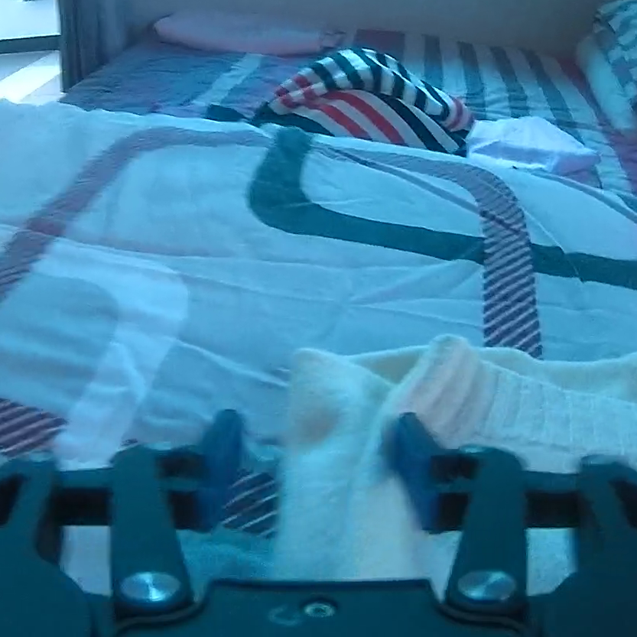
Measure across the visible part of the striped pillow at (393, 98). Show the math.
Actual size: about 28.1 cm
Opposite edges: (284, 82), (469, 110)
Size in the image = sqrt((469 - 284)^2 + (110 - 82)^2) = 187 px
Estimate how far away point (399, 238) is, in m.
0.273
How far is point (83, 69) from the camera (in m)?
1.663
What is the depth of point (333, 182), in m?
0.312
